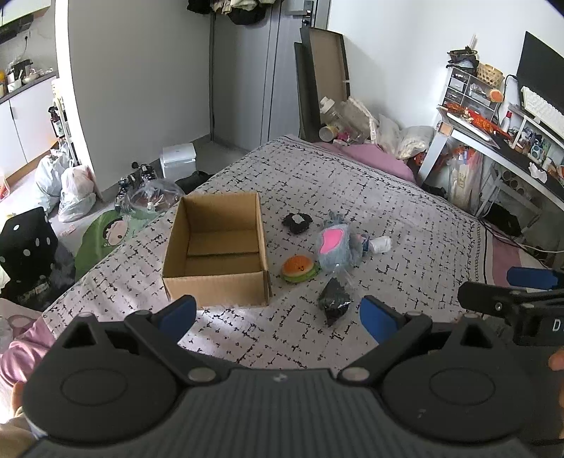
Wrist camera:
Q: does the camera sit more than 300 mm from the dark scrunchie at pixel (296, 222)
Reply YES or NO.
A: YES
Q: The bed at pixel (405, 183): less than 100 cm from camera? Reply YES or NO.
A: YES
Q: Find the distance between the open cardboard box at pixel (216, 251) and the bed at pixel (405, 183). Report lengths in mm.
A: 577 mm
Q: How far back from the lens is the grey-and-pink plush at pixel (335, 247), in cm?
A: 43.3 cm
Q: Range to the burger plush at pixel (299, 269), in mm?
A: 448 mm
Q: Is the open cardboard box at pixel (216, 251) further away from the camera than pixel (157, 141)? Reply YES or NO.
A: NO
